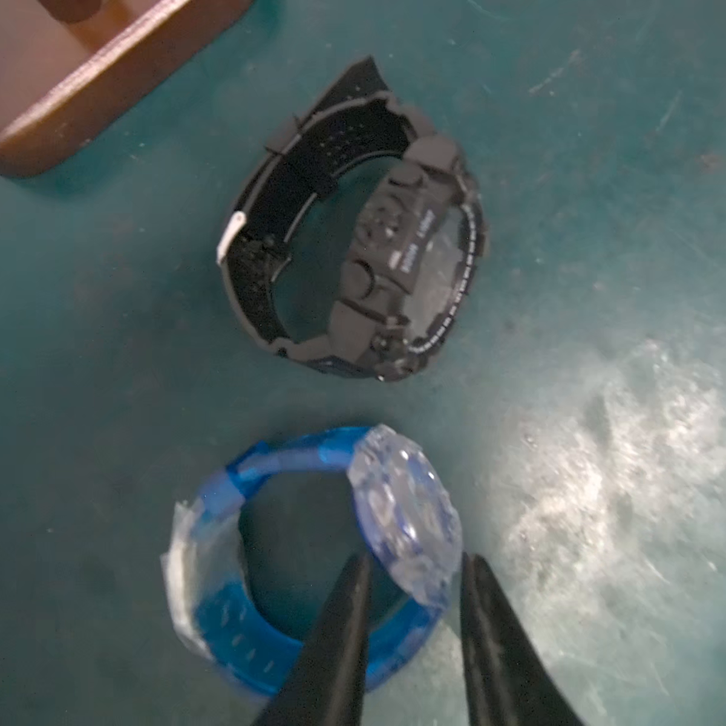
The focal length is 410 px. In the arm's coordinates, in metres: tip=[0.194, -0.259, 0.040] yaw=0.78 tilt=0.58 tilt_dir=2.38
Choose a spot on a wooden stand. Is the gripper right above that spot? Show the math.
Wooden stand: at (25, 74)
Going straight down, the gripper lands at: (416, 572)
Error right in the picture: about -0.121 m
Error up in the picture: about 0.135 m
Picture right, in the arm's axes = (cos(yaw), sin(yaw)) = (cos(0.78), sin(0.78)) = (0.711, 0.703)
Picture up, in the arm's axes = (-sin(yaw), cos(yaw)) = (-0.703, 0.711)
Move = error right * picture right + error up * picture up = -0.121 * (0.711, 0.703) + 0.135 * (-0.703, 0.711) = (-0.181, 0.011) m
Target = tip + move = (0.194, -0.259) + (-0.181, 0.011) = (0.013, -0.248) m
Distance to move = sqrt((-0.181)^2 + 0.011^2) = 0.181 m
Lined up (within 0.02 m)? 0.181 >= 0.02, so no
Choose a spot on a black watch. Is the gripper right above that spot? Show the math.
Black watch: at (417, 250)
Going straight down, the gripper lands at: (416, 572)
Error right in the picture: about 0.001 m
Error up in the picture: about 0.068 m
Picture right, in the arm's axes = (cos(yaw), sin(yaw)) = (cos(0.78), sin(0.78)) = (0.711, 0.703)
Picture up, in the arm's axes = (-sin(yaw), cos(yaw)) = (-0.703, 0.711)
Move = error right * picture right + error up * picture up = 0.001 * (0.711, 0.703) + 0.068 * (-0.703, 0.711) = (-0.047, 0.049) m
Target = tip + move = (0.194, -0.259) + (-0.047, 0.049) = (0.147, -0.210) m
Distance to move = sqrt((-0.047)^2 + 0.049^2) = 0.068 m
Lined up (within 0.02 m)? 0.068 >= 0.02, so no
